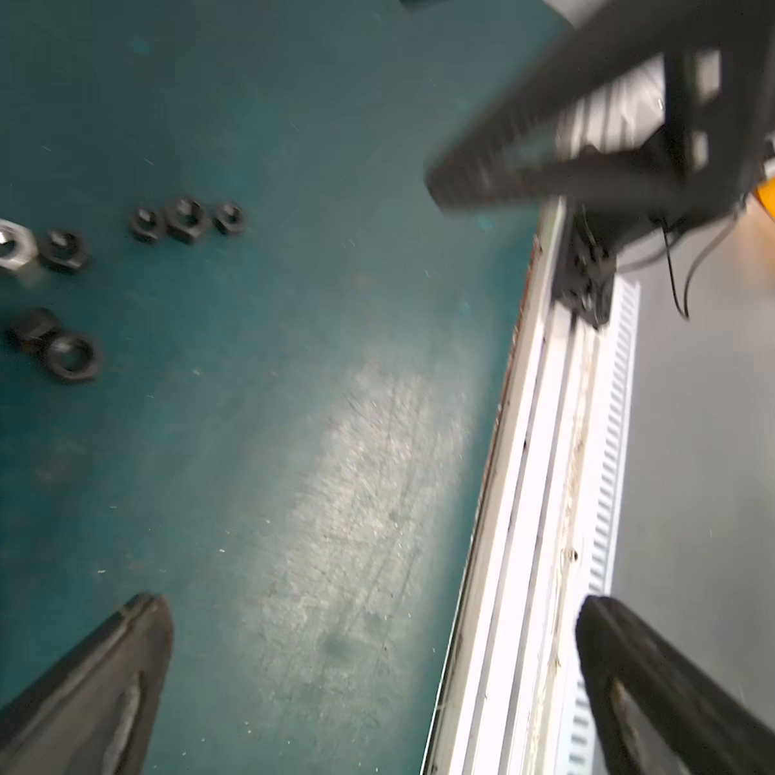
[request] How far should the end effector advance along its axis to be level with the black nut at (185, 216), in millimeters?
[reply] 214
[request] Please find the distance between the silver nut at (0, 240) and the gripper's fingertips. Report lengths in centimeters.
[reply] 25.4
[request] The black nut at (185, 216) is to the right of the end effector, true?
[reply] No.
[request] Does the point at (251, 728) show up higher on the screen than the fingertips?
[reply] No.
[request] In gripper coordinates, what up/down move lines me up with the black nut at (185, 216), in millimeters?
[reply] up 50
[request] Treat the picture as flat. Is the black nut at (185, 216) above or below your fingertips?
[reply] Above.
